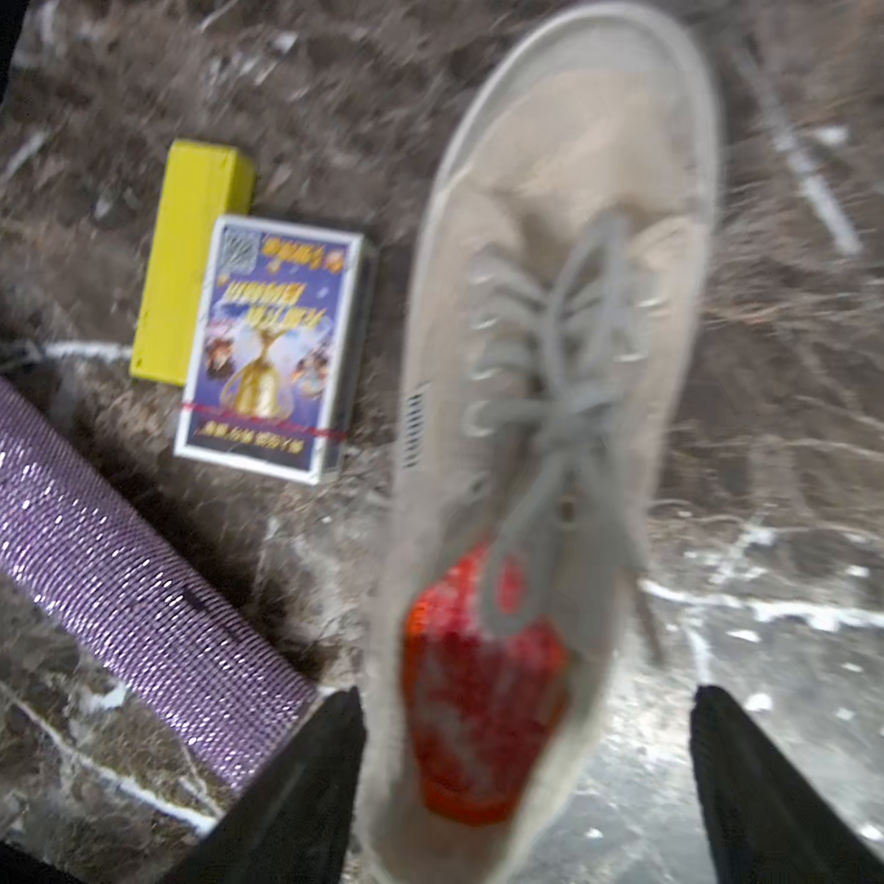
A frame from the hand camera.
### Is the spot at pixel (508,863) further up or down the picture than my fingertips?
Down

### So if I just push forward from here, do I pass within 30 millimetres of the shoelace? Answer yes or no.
No

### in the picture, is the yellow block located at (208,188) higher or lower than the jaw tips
Higher

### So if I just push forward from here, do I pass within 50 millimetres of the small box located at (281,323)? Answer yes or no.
No

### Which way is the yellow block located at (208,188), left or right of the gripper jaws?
Left

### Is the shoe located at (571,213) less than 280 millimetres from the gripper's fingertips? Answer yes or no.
Yes

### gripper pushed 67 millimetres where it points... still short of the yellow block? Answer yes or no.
Yes

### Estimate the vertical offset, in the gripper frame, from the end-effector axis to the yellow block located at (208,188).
Up: 79 millimetres

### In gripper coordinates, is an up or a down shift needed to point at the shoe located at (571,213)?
Up

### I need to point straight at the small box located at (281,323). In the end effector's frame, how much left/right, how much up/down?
Left: 87 millimetres / up: 37 millimetres

